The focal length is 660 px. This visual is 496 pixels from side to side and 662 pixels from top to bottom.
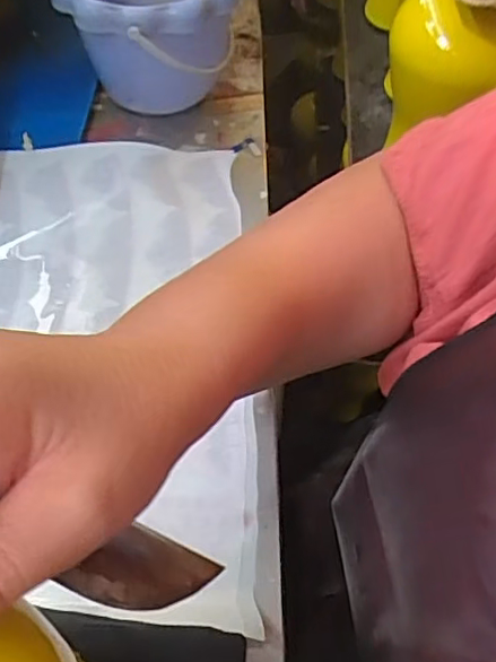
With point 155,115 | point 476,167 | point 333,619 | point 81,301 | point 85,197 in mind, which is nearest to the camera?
point 476,167

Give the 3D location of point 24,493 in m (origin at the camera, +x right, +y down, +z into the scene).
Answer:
(-0.056, 0.041, 0.159)

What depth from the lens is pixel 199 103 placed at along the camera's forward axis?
2.007 feet

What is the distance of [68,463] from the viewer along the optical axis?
0.534 feet

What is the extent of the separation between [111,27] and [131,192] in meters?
0.12

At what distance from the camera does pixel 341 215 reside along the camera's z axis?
1.023ft

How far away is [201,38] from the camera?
52.8cm

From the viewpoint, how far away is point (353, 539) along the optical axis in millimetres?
282

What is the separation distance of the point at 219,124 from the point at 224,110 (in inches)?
0.80

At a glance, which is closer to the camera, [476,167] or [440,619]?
[440,619]

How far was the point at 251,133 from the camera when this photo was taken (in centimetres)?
59.1

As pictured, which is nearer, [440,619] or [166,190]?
[440,619]

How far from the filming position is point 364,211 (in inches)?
12.30

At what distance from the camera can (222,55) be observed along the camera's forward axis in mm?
561

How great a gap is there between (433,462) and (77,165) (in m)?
0.42

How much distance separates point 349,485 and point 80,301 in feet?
0.91

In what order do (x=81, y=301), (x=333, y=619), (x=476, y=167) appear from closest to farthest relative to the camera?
(x=476, y=167) < (x=333, y=619) < (x=81, y=301)

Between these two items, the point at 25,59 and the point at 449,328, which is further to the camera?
the point at 25,59

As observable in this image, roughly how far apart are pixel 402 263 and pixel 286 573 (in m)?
0.20

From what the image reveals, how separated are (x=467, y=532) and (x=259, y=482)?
0.656 feet

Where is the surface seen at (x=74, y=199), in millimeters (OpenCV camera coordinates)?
(-143, -108, 542)

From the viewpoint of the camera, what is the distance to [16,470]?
163 mm

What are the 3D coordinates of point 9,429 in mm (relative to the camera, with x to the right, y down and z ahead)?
(-58, 24, 155)
